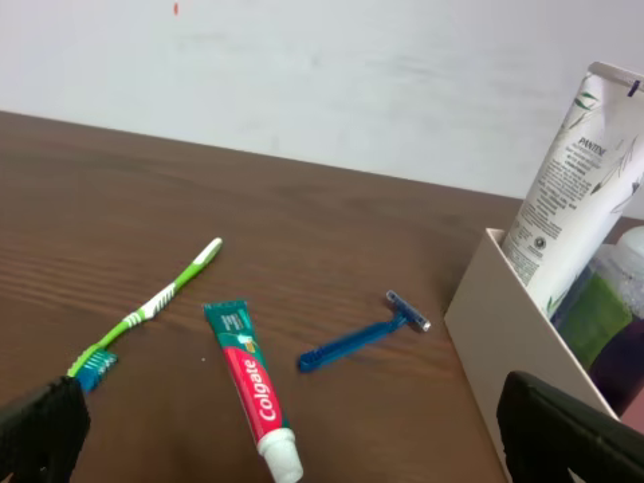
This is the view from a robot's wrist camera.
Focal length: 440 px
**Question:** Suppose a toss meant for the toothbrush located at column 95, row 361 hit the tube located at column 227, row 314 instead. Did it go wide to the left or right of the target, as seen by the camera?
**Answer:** right

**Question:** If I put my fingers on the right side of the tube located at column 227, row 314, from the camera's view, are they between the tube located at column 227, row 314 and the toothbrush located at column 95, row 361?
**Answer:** no

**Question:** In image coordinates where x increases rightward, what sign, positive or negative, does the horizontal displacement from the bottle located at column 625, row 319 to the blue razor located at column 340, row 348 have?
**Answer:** negative

